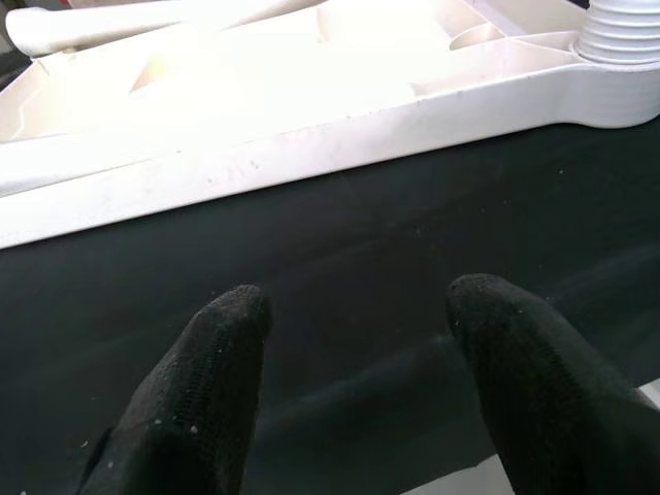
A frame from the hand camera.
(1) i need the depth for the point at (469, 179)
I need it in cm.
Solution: 22.1 cm
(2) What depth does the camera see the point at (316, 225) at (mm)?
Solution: 220 mm
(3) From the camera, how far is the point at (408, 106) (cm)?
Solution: 21.2 cm
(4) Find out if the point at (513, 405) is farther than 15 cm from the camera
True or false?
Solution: false
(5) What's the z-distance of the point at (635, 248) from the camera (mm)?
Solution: 175 mm
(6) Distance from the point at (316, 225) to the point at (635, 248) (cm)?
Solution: 14.4 cm
